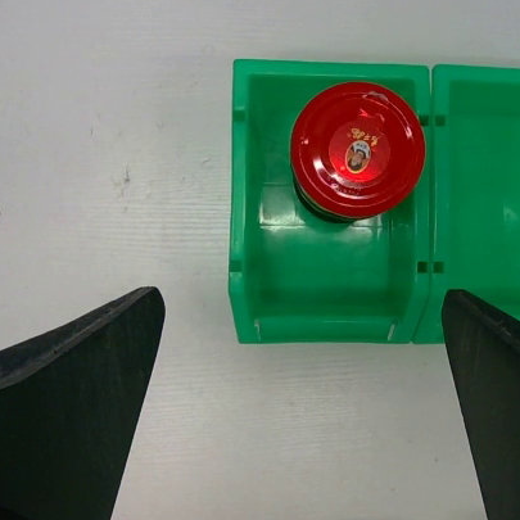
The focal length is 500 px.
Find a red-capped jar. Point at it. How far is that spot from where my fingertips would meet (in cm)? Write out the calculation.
Where the fingertips would meet: pixel (302, 299), depth ≈ 14.9 cm
Red-capped jar: pixel (358, 144), depth ≈ 24.0 cm
Ahead = object depth − fingertip depth = 24.0 − 14.9 = 9.1 cm
Right of the fingertips ≈ 2.3 cm
Down from the fingertips ≈ -6.4 cm
Total distance = √(ahead² + right² + down²) = √(9.1² + 2.3² + (-6.4)²) = 11.4 cm
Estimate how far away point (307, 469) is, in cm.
37.6
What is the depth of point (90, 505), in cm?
10.5
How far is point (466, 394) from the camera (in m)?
0.13
